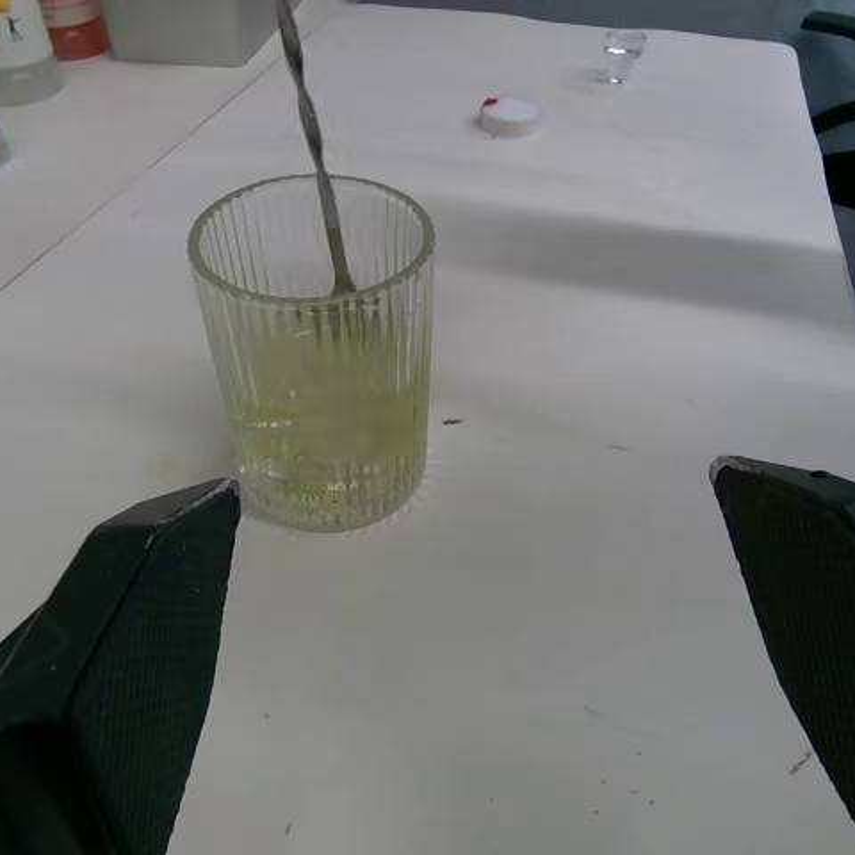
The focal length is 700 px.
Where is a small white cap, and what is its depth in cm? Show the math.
Pixel: (510, 116)
Edges: (478, 116), (538, 116)
Span in pixels = 538 - 478 = 60 px
True span ≈ 3.9 cm
Distance from the camera = focal length × true span / span in pixels = 700 × 3.9 / 60 = 45.5 cm
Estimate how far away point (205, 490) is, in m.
0.091
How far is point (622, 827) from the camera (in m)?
0.177
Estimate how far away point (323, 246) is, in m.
0.225
